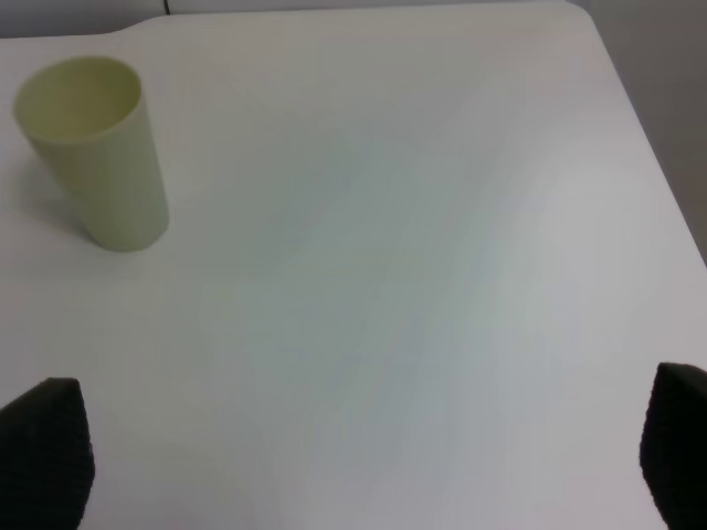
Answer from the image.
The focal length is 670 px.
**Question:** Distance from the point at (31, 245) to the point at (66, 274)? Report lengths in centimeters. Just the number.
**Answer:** 3.7

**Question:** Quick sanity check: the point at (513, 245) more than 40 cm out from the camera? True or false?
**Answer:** true

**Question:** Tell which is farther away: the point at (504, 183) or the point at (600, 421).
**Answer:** point at (504, 183)

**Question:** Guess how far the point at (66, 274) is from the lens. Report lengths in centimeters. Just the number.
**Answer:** 44.6

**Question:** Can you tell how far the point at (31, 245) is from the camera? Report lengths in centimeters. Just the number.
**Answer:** 45.9

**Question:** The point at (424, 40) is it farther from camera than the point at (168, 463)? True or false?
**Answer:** true

